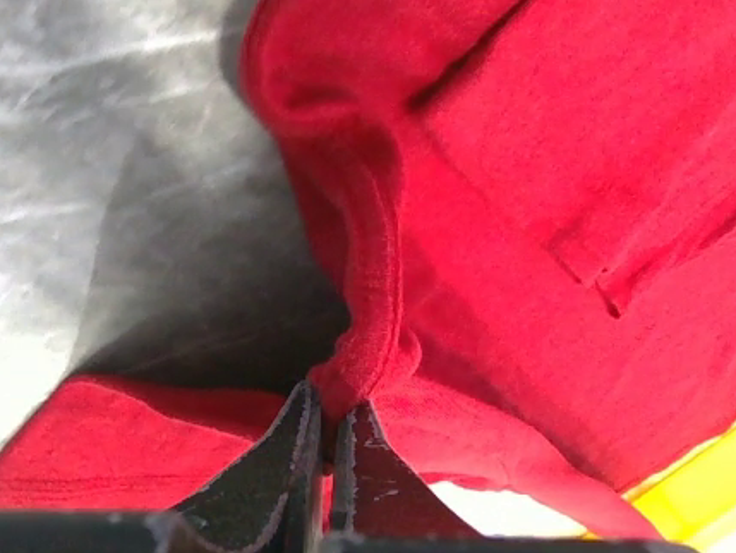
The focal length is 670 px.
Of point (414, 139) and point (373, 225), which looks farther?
point (414, 139)

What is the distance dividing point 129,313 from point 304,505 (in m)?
0.13

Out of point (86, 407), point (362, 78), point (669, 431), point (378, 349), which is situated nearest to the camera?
point (378, 349)

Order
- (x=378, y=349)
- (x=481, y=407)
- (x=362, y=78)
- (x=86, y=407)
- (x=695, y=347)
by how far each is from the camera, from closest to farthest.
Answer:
1. (x=378, y=349)
2. (x=362, y=78)
3. (x=86, y=407)
4. (x=481, y=407)
5. (x=695, y=347)

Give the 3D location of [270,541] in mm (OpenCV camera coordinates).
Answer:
(-10, 26, 64)

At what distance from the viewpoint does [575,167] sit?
0.729 feet

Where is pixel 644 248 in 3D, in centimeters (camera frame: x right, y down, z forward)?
(11.5, -1.2, 28.0)

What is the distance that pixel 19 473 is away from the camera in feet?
0.69

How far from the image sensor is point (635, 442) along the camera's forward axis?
520 mm

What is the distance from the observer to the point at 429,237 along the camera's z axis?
0.725 ft

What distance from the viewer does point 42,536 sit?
32 mm

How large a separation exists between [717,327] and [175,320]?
34.1 centimetres

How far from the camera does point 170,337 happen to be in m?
0.21

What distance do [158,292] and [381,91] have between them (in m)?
0.08

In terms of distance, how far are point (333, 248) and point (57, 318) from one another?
7.8 centimetres

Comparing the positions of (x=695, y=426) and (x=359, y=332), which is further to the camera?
(x=695, y=426)

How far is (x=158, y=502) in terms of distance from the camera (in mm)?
232

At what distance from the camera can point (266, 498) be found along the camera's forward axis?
0.269 ft

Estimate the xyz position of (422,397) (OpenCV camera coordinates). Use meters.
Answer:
(0.022, 0.048, 0.264)

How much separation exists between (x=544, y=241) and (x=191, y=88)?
0.469 feet

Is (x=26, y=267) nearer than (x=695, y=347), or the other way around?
(x=26, y=267)

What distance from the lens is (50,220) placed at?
0.16 meters
